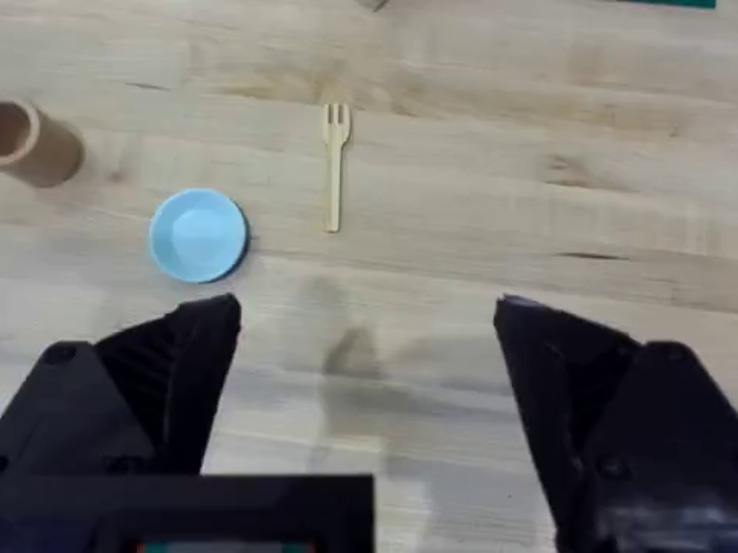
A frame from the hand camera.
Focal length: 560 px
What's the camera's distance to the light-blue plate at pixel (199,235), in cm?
about 46.2 cm

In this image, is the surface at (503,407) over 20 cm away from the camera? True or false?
true

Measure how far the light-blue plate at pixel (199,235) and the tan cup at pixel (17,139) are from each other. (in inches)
about 6.6 in

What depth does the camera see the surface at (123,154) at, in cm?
about 47.7 cm

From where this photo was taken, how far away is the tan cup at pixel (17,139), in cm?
about 45.4 cm

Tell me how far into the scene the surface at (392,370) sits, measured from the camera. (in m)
about 0.453 m

